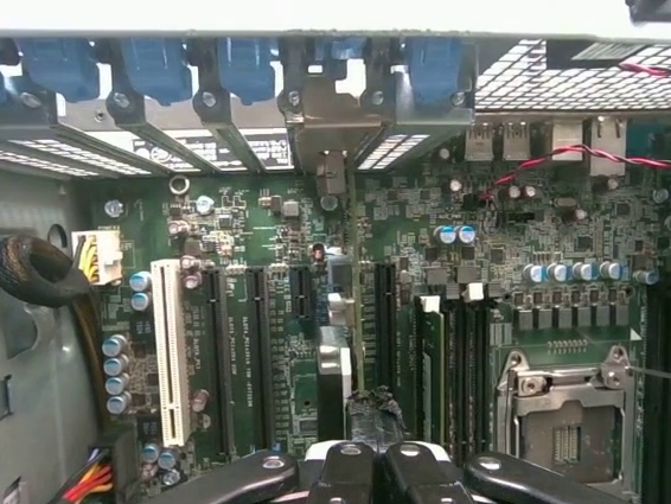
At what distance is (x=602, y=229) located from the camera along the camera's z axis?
23.4 centimetres

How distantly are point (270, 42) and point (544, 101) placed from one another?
12.4 cm

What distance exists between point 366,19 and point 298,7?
0.037ft

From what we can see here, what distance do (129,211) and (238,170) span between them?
0.055m

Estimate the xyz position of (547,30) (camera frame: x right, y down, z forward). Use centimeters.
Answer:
(3.6, -3.7, 7.8)

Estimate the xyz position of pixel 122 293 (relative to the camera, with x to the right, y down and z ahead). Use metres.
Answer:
(-0.101, 0.020, 0.222)

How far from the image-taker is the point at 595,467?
0.238 metres

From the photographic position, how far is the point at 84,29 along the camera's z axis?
7.5 cm

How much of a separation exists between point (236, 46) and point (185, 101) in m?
0.022

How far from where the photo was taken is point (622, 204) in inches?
9.21

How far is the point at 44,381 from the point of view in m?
0.188

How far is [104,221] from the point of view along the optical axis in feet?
0.725

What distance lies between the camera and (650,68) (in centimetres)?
12.1

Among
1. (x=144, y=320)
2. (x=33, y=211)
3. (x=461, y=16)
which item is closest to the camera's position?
(x=461, y=16)

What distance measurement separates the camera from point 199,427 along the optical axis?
22.7 centimetres

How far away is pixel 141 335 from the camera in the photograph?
0.222 meters

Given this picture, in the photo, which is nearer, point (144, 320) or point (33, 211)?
point (33, 211)

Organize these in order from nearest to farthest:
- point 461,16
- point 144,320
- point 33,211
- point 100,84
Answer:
point 461,16
point 100,84
point 33,211
point 144,320

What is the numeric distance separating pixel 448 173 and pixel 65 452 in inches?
8.40

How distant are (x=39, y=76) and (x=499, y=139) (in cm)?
18.1

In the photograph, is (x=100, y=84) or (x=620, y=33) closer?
(x=620, y=33)

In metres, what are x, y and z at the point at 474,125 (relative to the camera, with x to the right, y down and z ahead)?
(0.063, -0.058, 0.212)

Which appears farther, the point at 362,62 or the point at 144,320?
the point at 144,320
